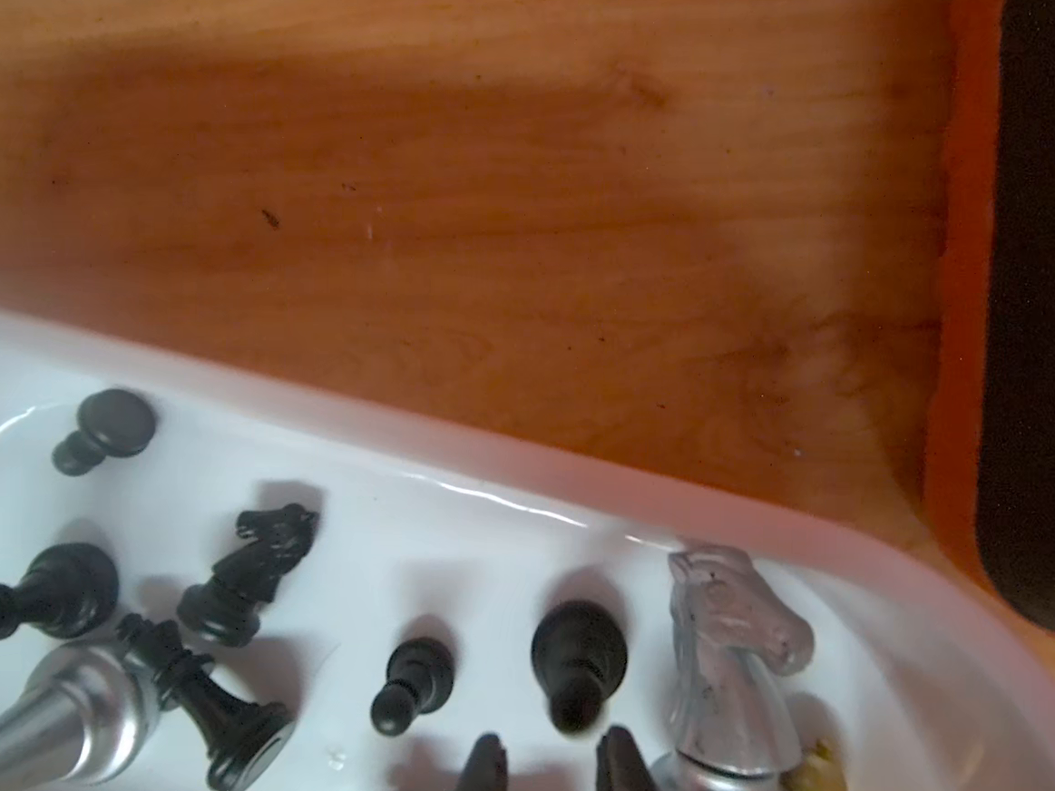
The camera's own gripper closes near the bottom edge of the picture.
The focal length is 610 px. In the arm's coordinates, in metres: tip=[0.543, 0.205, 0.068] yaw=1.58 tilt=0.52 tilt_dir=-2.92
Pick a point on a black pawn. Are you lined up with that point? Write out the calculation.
Black pawn: at (580, 657)
Where the gripper would land: (573, 703)
Offset right in the picture ≈ 0.000 m
Offset up in the picture ≈ 0.006 m
Picture right, in the arm's axes = (cos(yaw), sin(yaw)) = (cos(1.58), sin(1.58)) = (-0.009, 1.000)
Picture up, in the arm's axes = (-sin(yaw), cos(yaw)) = (-1.000, -0.009)
Move = offset right · picture right + offset up · picture up = 0.000 · (-0.009, 1.000) + 0.006 · (-1.000, -0.009) = (-0.006, 0.000) m
Target = tip + move = (0.543, 0.205) + (-0.006, 0.000) = (0.537, 0.205) m
Distance to move = √((-0.006)² + 0.000²) = 0.006 m
Lined up (within 0.02 m)? 0.006 < 0.02, so yes
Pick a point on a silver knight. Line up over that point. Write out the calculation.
Silver knight: at (730, 649)
Where the gripper would land: (573, 703)
Offset right in the picture ≈ 0.030 m
Offset up in the picture ≈ 0.010 m
Picture right, in the arm's axes = (cos(yaw), sin(yaw)) = (cos(1.58), sin(1.58)) = (-0.009, 1.000)
Picture up, in the arm's axes = (-sin(yaw), cos(yaw)) = (-1.000, -0.009)
Move = offset right · picture right + offset up · picture up = 0.030 · (-0.009, 1.000) + 0.010 · (-1.000, -0.009) = (-0.010, 0.030) m
Target = tip + move = (0.543, 0.205) + (-0.010, 0.030) = (0.533, 0.235) m
Distance to move = √((-0.010)² + 0.030²) = 0.032 m
Lined up before moving (within 0.02 m)? 0.032 ≥ 0.02, so no
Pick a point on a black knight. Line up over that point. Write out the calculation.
Black knight: at (256, 571)
Where the gripper would land: (573, 703)
Offset right in the picture ≈ -0.073 m
Offset up in the picture ≈ 0.019 m
Picture right, in the arm's axes = (cos(yaw), sin(yaw)) = (cos(1.58), sin(1.58)) = (-0.009, 1.000)
Picture up, in the arm's axes = (-sin(yaw), cos(yaw)) = (-1.000, -0.009)
Move = offset right · picture right + offset up · picture up = -0.073 · (-0.009, 1.000) + 0.019 · (-1.000, -0.009) = (-0.018, -0.073) m
Target = tip + move = (0.543, 0.205) + (-0.018, -0.073) = (0.525, 0.132) m
Distance to move = √((-0.018)² + (-0.073)²) = 0.075 m
Lined up before moving (within 0.02 m)? 0.075 ≥ 0.02, so no
